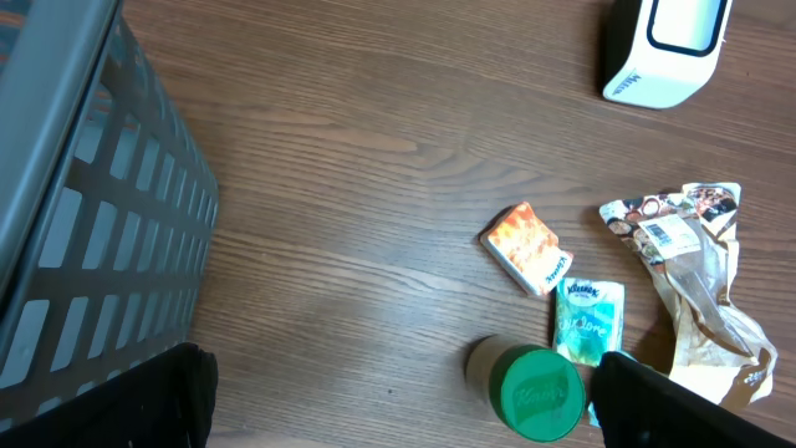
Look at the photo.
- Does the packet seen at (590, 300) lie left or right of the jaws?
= right
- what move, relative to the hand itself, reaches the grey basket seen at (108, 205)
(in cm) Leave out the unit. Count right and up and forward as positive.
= [-11.3, 1.0, 7.3]
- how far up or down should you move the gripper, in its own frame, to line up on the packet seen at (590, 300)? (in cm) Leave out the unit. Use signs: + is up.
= -14.5
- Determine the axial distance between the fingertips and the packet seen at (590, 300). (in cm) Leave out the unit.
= 22.1
